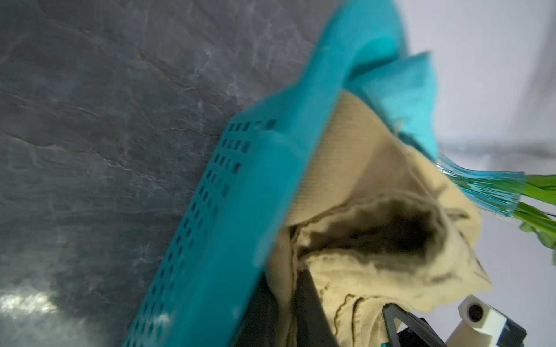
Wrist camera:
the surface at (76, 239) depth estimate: 4.1 inches
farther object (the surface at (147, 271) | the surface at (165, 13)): The surface at (147, 271)
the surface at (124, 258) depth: 4.8 inches
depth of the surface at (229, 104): 5.7 inches
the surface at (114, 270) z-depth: 4.7 inches
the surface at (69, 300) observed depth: 4.3 inches
